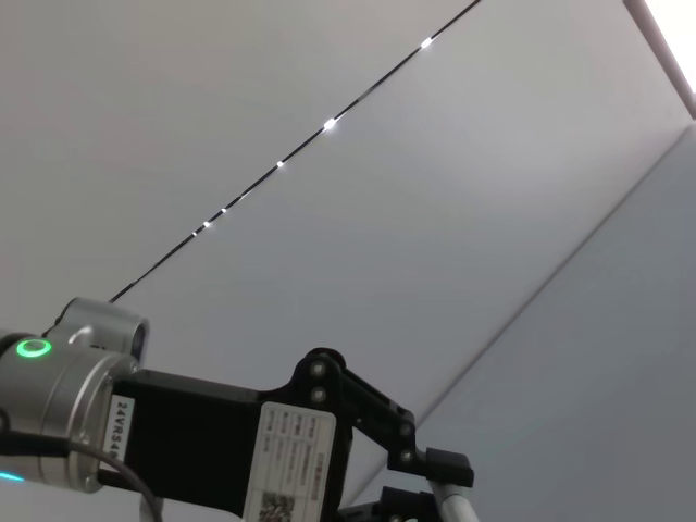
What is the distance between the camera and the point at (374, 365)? 80.3 centimetres.
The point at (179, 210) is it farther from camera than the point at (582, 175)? No.
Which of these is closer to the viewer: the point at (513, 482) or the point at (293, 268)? The point at (513, 482).
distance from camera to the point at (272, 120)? 75.4 centimetres.
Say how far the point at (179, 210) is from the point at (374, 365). 29.4 centimetres.
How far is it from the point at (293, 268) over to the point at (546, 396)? 31.8 centimetres.
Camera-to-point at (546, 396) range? 72.6 centimetres.
